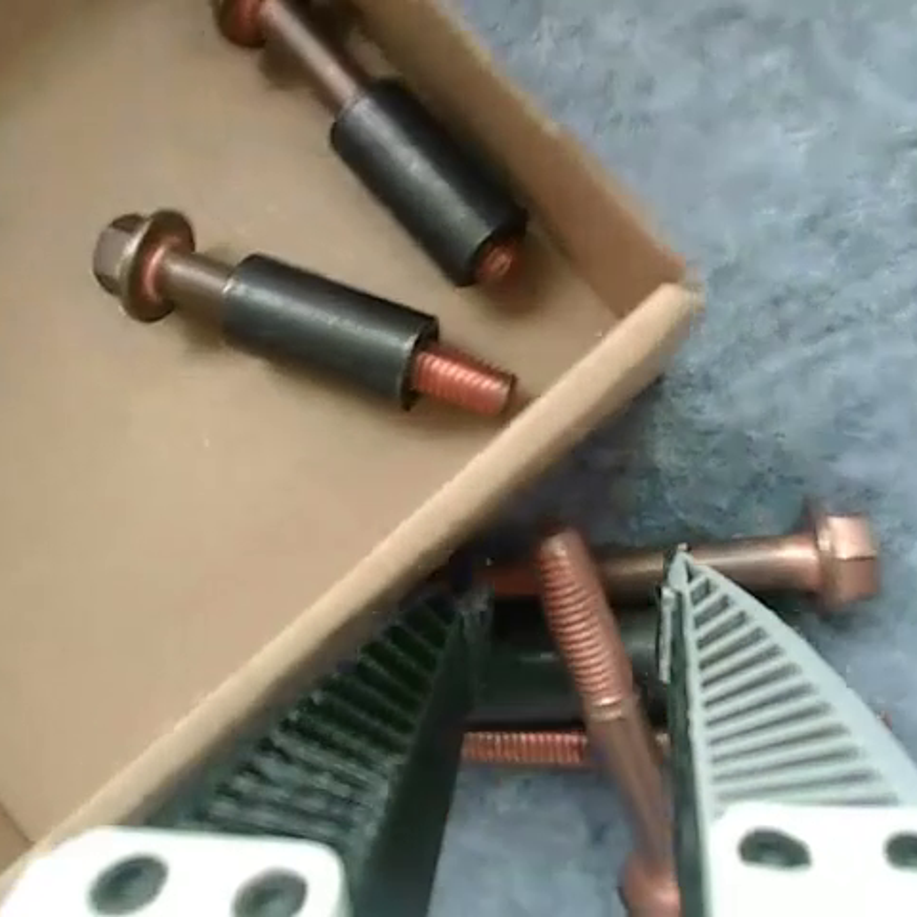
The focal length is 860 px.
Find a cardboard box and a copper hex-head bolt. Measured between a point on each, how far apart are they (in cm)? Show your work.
Cardboard box: pixel (172, 520), depth ≈ 16.4 cm
Copper hex-head bolt: pixel (276, 306), depth ≈ 14.7 cm
Difference across the image ≈ 4.5 cm
Depth difference = 16.4 - 14.7 = 1.7 cm
Total distance = √(difference across the image² + depth difference²) = √(4.5² + 1.7²) = 4.8 cm
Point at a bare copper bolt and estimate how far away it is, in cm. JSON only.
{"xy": [581, 621], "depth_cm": 12.9}
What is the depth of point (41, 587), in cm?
16.5
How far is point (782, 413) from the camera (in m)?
0.16
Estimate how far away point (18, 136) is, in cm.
17.2
